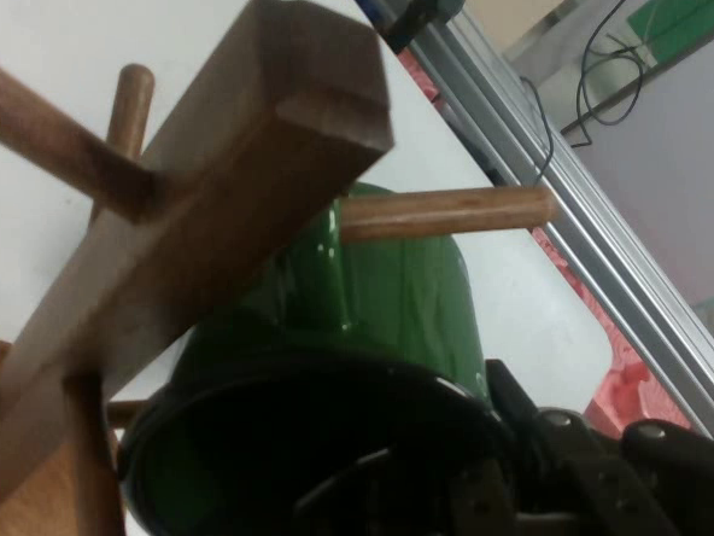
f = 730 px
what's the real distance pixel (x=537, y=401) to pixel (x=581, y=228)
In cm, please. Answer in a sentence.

The actual distance between pixel (x=537, y=401) and pixel (x=581, y=228) is close to 32.8cm.

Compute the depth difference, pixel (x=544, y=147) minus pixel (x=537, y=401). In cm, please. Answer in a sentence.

The depth of pixel (x=544, y=147) exceeds that of pixel (x=537, y=401) by 25.1cm.

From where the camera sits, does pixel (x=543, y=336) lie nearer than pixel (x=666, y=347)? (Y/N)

Y

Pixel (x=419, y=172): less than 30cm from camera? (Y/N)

N

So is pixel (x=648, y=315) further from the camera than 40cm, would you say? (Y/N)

Y

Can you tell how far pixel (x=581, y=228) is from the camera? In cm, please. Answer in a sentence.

The camera sees pixel (x=581, y=228) at a depth of 84.6cm.

